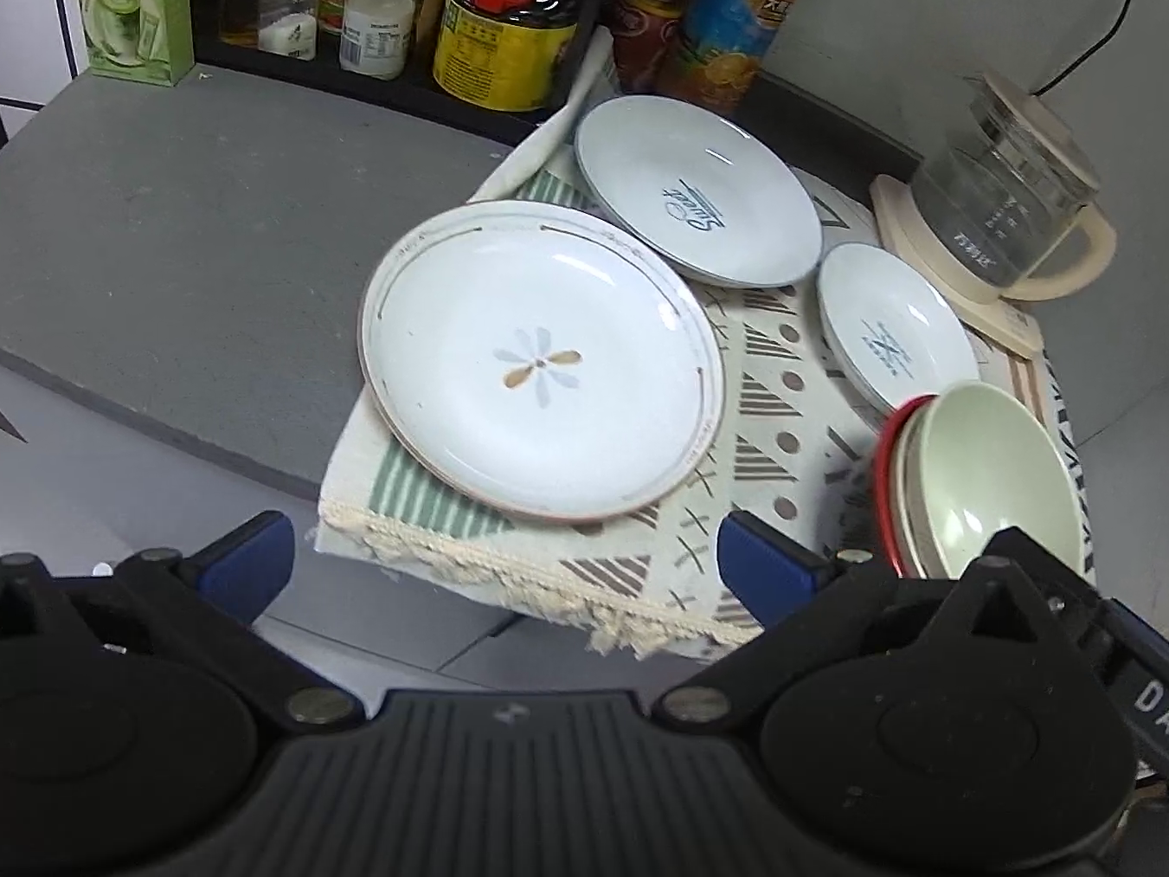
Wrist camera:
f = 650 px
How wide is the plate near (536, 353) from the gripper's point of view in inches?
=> 7.5 inches.
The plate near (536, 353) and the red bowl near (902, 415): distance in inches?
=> 8.0 inches.
